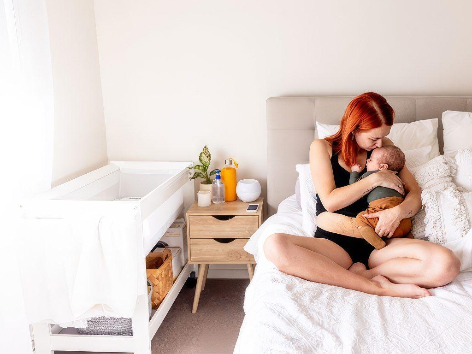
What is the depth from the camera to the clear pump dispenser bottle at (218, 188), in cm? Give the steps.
Opposite edges: (217, 169), (218, 203)
Physical span parallel to the image plane ≈ 21.1 cm
Apparent span = √((218 - 217)² + (203 - 169)²) = 34 px
Focal length ≈ 420 px
Depth = focal length · physical span / apparent span = 420 · 21.1 / 34 = 260.6 cm
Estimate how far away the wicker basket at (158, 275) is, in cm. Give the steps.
Opposite edges: (154, 251), (157, 309)
Physical span parallel to the image plane ≈ 30.5 cm
Apparent span = √((157 - 154)² + (309 - 251)²) = 58 px
Depth = focal length · physical span / apparent span = 420 · 30.5 / 58 = 220.9 cm
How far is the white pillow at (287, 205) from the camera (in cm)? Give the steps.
Opposite edges: (277, 209), (301, 209)
Physical span parallel to the image plane ≈ 13.9 cm
Apparent span = 301 - 277 = 24 px
Depth = focal length · physical span / apparent span = 420 · 13.9 / 24 = 243.2 cm
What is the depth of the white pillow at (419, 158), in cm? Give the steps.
Opposite edges: (404, 154), (432, 149)
Physical span parallel to the image plane ≈ 14.1 cm
Apparent span = √((432 - 404)² + (154 - 149)²) = 28 px
Depth = focal length · physical span / apparent span = 420 · 14.1 / 28 = 211.5 cm
